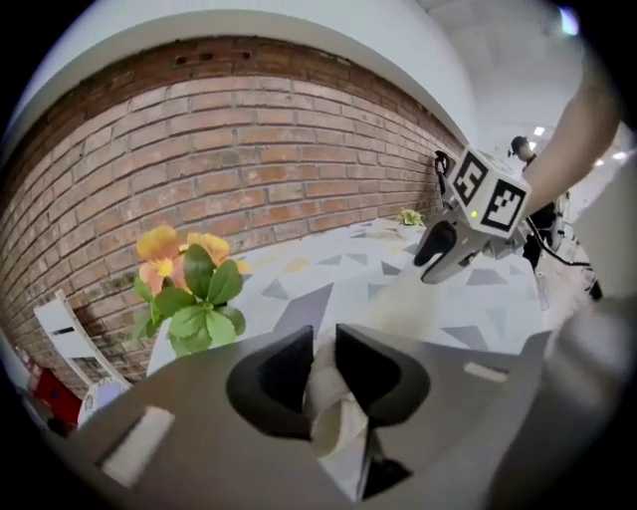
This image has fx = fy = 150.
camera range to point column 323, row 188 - 19.5 inches.
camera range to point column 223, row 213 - 14.3 inches.
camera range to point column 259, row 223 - 16.7 inches.
